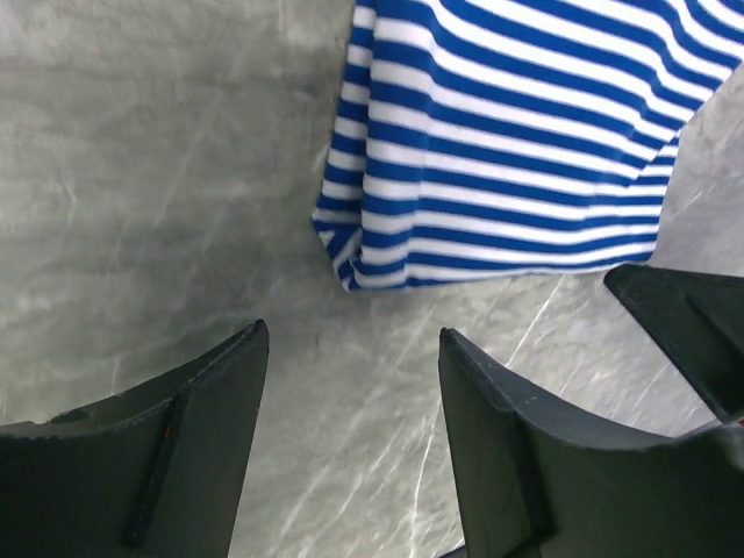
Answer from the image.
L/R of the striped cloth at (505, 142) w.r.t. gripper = right
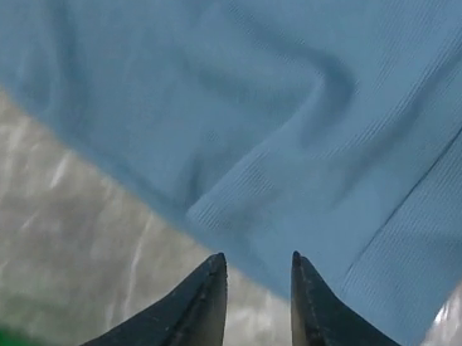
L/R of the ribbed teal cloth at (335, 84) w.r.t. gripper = right
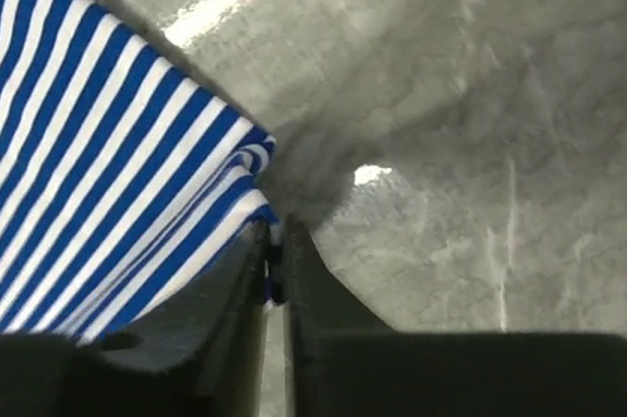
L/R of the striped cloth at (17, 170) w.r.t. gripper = left
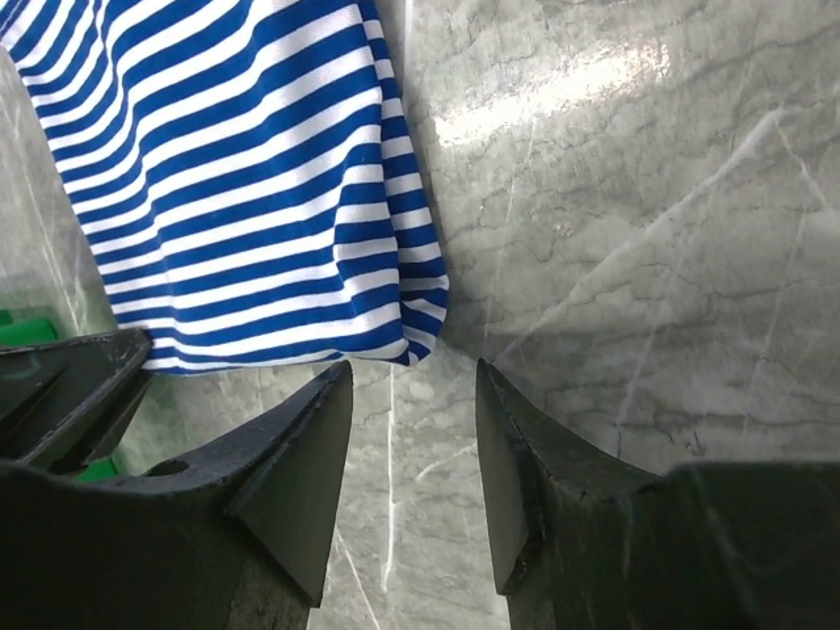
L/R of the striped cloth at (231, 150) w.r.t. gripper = left
